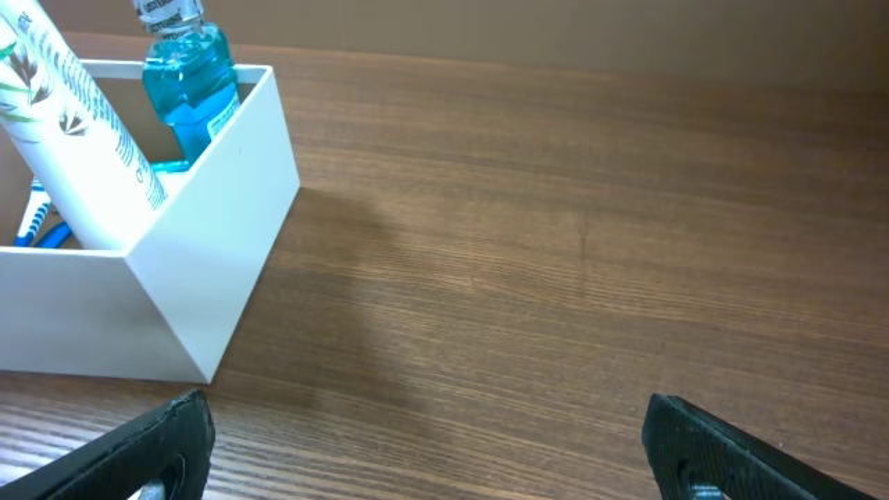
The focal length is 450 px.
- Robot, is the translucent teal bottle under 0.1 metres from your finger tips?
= no
